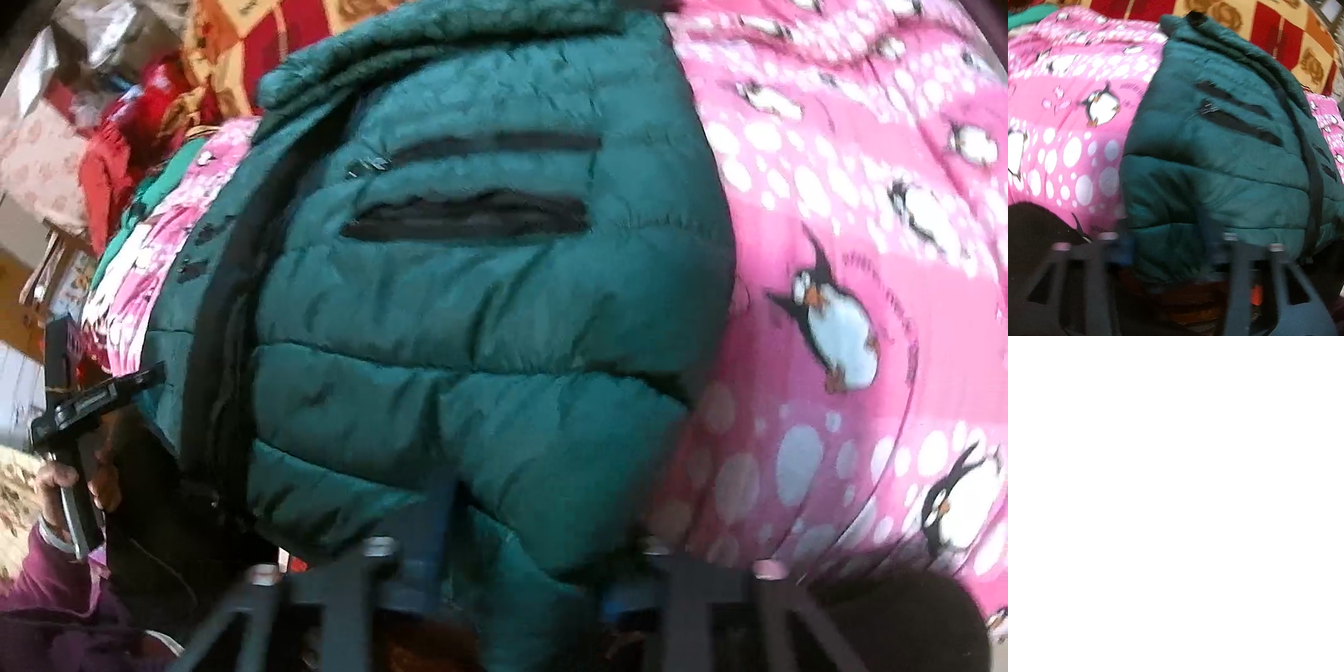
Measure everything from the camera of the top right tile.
Which one is closer up, the pink penguin-print blanket at x=1053, y=129 or point x=1293, y=173?
the pink penguin-print blanket at x=1053, y=129
For this image, is the dark green puffer jacket at x=1221, y=154 less than 8 centimetres away from the camera? Write 1 for yes and 0 for no.
0
Camera distance of point x=1124, y=45? Write numbers in words.
twenty-one centimetres
Out of point x=1182, y=156 and point x=1129, y=219, which is closer in?
point x=1129, y=219
Depth of point x=1205, y=172 from the viewer? Write numbers in words.
eleven centimetres
Which is nearer in depth, point x=1252, y=200 or point x=1058, y=279?
point x=1058, y=279
If you measured straight from point x=1058, y=279 to the pink penguin-print blanket at x=1053, y=129 with a ruler, what would you get? Write numbers in words.
thirteen centimetres
